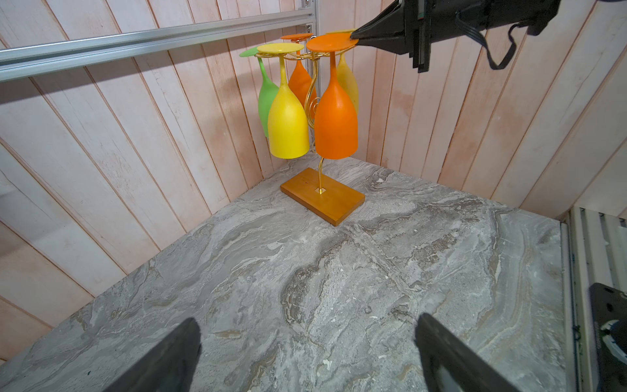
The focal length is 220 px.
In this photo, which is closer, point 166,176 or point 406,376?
point 406,376

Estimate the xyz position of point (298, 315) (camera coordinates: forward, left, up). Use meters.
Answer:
(0.389, 0.015, -0.187)

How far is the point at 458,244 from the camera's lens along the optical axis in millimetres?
465

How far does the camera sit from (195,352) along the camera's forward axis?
90 millimetres

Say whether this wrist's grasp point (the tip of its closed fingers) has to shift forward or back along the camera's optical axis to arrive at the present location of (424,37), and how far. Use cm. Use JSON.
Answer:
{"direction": "forward", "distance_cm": 16.6}

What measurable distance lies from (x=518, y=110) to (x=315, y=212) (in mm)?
511

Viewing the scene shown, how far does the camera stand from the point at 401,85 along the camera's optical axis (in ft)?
2.037

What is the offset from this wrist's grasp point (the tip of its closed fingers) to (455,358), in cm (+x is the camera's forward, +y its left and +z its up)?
(-2.5, -4.8, 0.5)

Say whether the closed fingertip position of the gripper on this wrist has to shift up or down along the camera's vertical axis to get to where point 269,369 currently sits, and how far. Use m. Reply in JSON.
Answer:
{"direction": "down", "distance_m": 0.187}

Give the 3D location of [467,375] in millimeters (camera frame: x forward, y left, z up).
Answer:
(64, -47, -47)

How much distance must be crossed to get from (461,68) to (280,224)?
22.07 inches

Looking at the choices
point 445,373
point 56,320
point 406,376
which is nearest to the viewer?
point 445,373

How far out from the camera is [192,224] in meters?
0.595

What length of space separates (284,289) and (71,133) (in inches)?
17.78

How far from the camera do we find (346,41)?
31.1cm

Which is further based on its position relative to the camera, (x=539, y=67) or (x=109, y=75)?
(x=539, y=67)

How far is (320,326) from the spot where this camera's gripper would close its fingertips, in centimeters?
31.3

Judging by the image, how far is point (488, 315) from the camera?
1.184 ft

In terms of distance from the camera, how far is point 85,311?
430 mm

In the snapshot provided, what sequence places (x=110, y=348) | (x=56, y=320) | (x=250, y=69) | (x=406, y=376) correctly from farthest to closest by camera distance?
(x=250, y=69) → (x=56, y=320) → (x=110, y=348) → (x=406, y=376)

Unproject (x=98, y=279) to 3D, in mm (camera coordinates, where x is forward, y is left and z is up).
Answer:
(466, 444, -153)

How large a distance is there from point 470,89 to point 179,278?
78.2 cm

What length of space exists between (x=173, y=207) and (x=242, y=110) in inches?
11.82

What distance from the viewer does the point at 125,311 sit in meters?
0.422

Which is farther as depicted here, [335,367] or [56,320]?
[56,320]

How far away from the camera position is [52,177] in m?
0.373

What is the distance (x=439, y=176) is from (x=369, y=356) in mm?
549
